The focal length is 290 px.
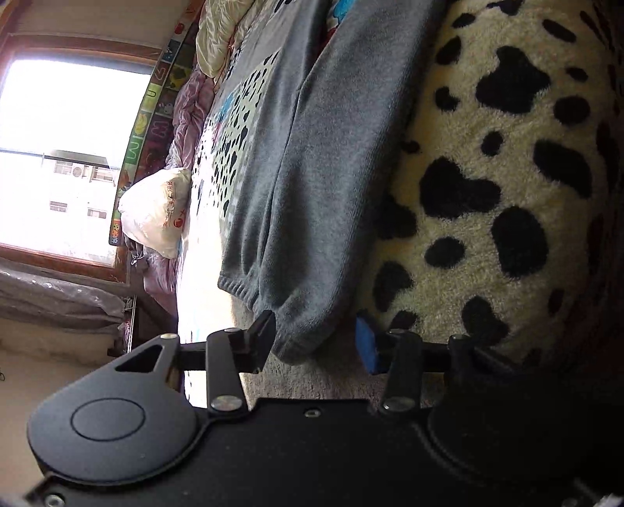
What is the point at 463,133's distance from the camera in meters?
0.11

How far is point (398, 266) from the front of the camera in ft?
0.44

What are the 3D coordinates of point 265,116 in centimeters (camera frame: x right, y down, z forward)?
(-5.7, -15.8, 31.4)

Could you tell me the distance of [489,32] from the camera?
0.09 meters

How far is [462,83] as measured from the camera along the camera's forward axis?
109 millimetres

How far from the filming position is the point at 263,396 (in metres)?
0.22

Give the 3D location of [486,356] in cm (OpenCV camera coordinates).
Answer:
(5.4, 3.3, 7.4)

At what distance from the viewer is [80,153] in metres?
1.31

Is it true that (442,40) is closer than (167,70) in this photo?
Yes

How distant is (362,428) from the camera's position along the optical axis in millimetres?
53

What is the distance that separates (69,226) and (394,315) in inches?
80.98

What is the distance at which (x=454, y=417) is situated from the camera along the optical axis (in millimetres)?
51

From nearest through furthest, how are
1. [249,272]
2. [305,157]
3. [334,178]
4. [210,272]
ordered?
[334,178] → [305,157] → [249,272] → [210,272]

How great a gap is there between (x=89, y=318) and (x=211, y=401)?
196.2cm

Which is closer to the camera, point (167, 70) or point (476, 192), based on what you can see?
point (476, 192)

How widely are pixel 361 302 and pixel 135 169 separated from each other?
5.759 ft

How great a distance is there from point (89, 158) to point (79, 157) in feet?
0.24

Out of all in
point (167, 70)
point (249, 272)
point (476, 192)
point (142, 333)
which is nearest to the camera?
point (476, 192)

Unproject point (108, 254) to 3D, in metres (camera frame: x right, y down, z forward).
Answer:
(-1.327, 0.018, 1.541)

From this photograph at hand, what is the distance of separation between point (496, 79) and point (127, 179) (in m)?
1.81

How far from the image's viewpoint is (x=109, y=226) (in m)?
1.44

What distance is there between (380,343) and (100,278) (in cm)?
200.2

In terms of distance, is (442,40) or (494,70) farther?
(442,40)
